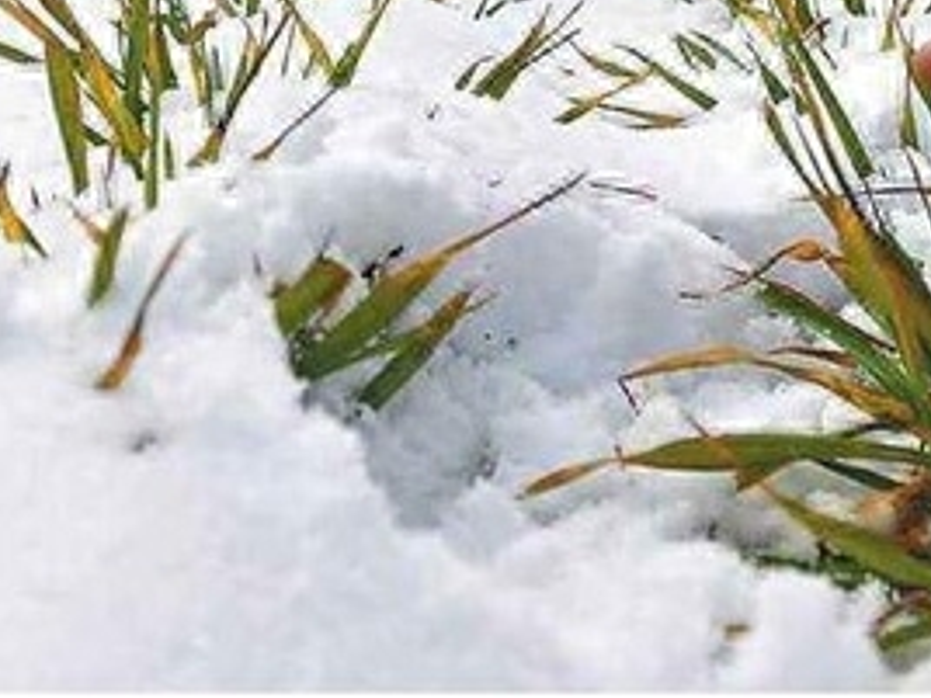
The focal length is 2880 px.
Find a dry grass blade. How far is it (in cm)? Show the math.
Position in the image: (140, 324)
Endpoints: (109, 387), (182, 234)
Size in pixels = sqrt((182 - 109)^2 + (387 - 234)^2) = 170 px
Physical size: about 3.9 cm
Depth = focal length * physical size / size in pixels = 2880 * 3.9 / 170 = 66.1 cm
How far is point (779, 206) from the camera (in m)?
0.913
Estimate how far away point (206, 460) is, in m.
0.654
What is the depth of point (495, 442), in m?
0.752
